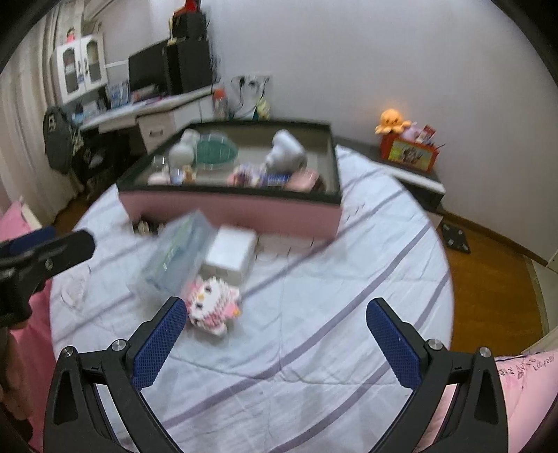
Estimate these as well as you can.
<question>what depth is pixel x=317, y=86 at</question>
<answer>About 40.8 in from the camera.</answer>
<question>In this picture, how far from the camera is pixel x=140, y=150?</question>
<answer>Close to 72.8 in.</answer>
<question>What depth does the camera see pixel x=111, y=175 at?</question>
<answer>Estimated at 58.6 in.</answer>
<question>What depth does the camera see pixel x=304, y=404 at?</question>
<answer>The depth is 4.6 in.</answer>
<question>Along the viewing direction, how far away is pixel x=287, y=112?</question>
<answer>It's about 47.8 in away.</answer>
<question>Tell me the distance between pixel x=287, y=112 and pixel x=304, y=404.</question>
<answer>Around 56.8 in, point to point.</answer>
